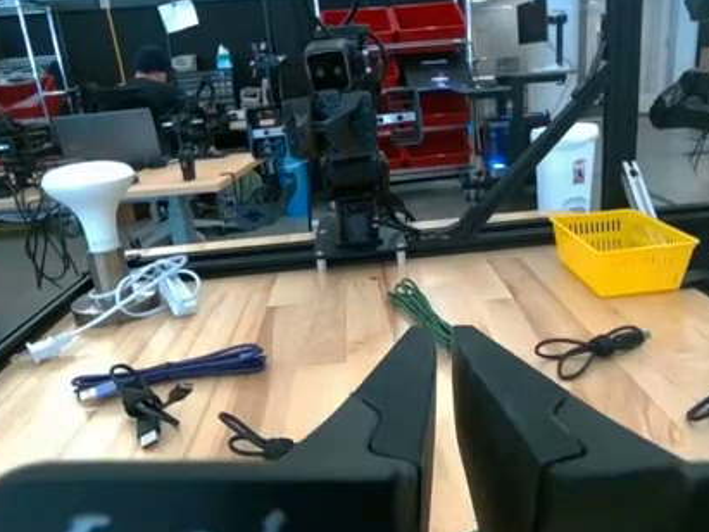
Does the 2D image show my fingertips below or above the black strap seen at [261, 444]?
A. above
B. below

A

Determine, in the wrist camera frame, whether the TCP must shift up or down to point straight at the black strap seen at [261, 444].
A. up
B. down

B

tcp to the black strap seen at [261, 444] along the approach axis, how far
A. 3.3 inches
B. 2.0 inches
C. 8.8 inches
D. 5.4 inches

C

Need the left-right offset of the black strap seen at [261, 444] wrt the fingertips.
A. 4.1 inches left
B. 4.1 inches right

A

